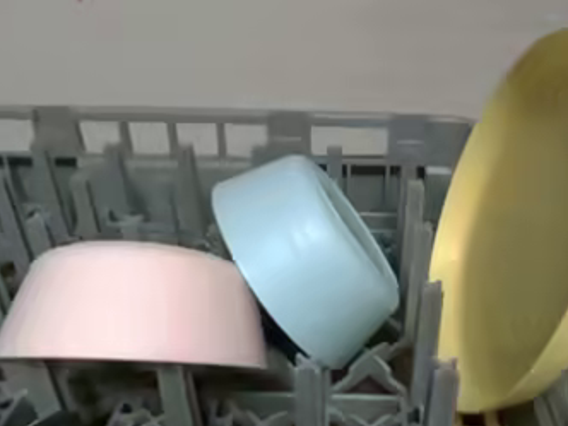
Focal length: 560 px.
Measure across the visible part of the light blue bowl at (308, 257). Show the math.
Actual span ≈ 10.8 cm
Edges: (263, 162), (355, 353)
Span in pixels = √((355 - 263)² + (353 - 162)²) = 212 px
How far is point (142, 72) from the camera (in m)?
0.558
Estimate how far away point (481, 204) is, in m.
0.330
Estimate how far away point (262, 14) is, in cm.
53.7
